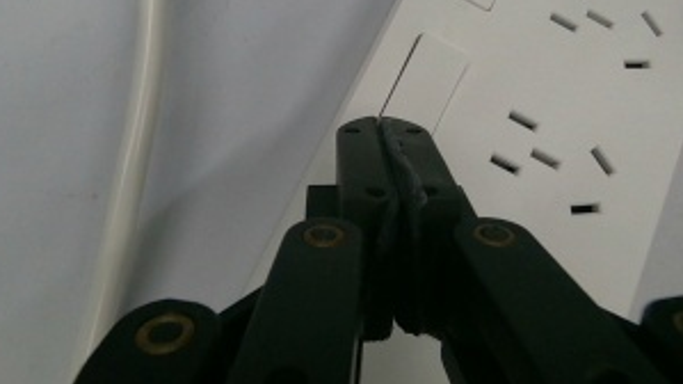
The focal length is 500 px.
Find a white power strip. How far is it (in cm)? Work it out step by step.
Position in the image: (542, 53)
Endpoints: (369, 60), (675, 158)
Size in pixels = √((675 − 369)² + (158 − 60)²) = 321 px
Real size ≈ 8.6 cm
Depth = focal length × real size / size in pixels = 500 × 8.6 / 321 = 13.4 cm
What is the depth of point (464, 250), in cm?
7.1
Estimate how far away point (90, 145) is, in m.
0.132
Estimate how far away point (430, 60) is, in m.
0.126
